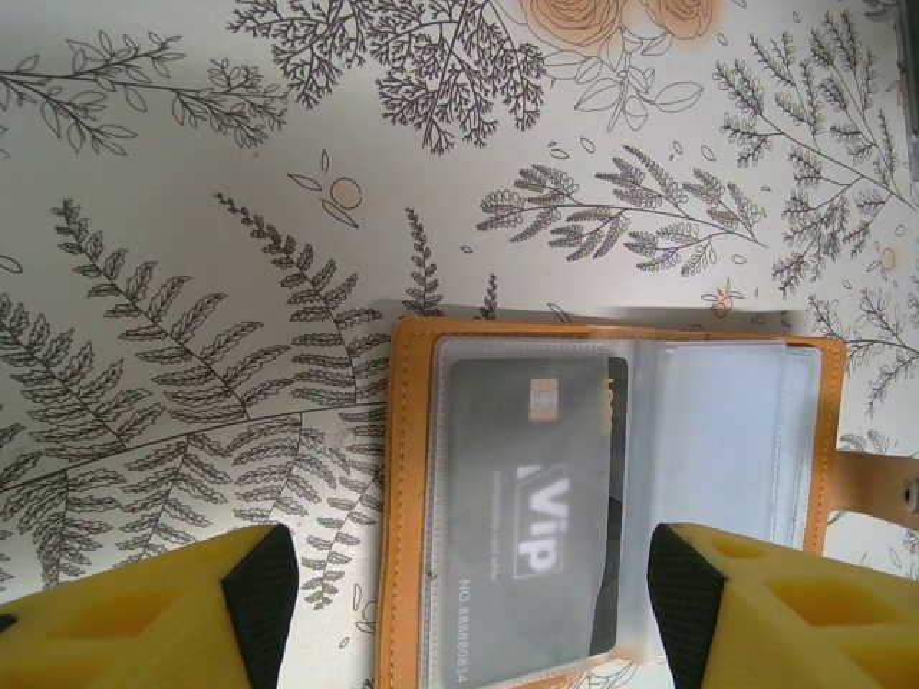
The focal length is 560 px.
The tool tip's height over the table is 52 millimetres.
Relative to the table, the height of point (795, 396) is 16 millimetres.
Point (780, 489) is 15 millimetres above the table.
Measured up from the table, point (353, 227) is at 0 millimetres.
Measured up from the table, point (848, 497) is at 19 millimetres.
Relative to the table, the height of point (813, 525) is 15 millimetres.
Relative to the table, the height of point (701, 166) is 0 millimetres.
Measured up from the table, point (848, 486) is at 19 millimetres.
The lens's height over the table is 134 millimetres.
